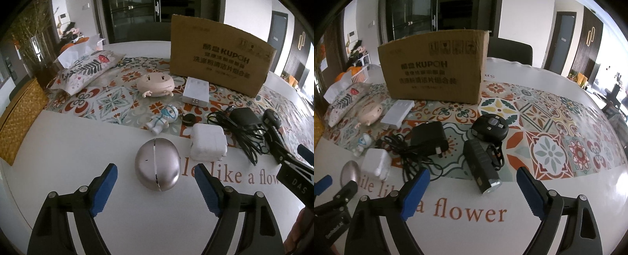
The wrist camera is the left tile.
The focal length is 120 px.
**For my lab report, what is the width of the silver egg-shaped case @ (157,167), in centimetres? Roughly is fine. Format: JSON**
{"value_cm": 5}

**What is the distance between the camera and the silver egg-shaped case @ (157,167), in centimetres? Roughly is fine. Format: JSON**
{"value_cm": 12}

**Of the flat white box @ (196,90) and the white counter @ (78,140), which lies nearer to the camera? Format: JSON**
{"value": "white counter"}

